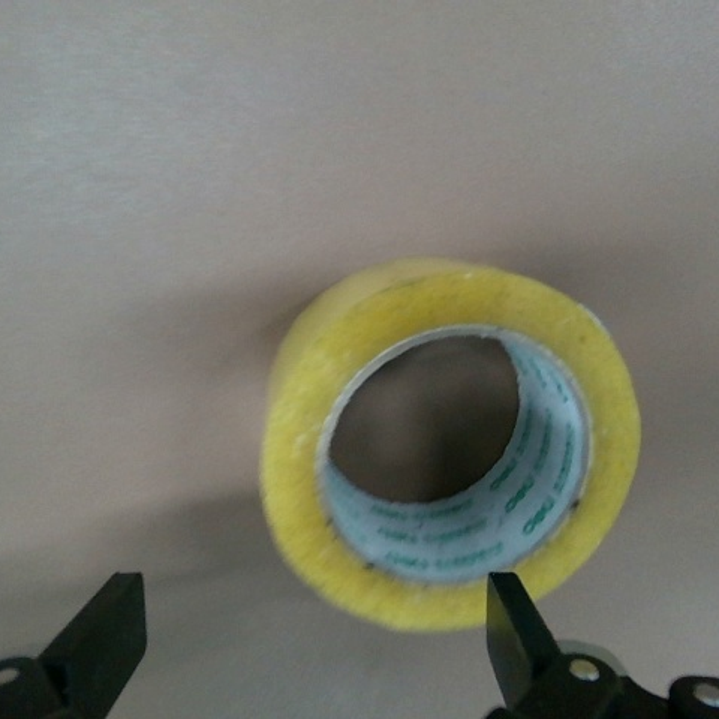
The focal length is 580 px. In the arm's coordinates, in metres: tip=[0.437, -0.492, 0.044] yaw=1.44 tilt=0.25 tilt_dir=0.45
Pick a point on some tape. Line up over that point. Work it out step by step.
Tape: pixel (403, 565)
Going straight down, the gripper lands at: (317, 585)
Error right in the picture ~ 0.026 m
Error up in the picture ~ -0.001 m
Picture right, in the arm's axes = (cos(yaw), sin(yaw)) = (cos(1.44), sin(1.44)) = (0.130, 0.991)
Picture up, in the arm's axes = (-sin(yaw), cos(yaw)) = (-0.991, 0.130)
Move = error right * picture right + error up * picture up = 0.026 * (0.130, 0.991) + (-0.001) * (-0.991, 0.130) = (0.004, 0.026) m
Goal = tip + move = (0.437, -0.492) + (0.004, 0.026) = (0.441, -0.466) m
Distance to move = sqrt(0.004**2 + 0.026**2) = 0.026 m
Lined up before moving (within 0.02 m)? 0.026 >= 0.02, so no
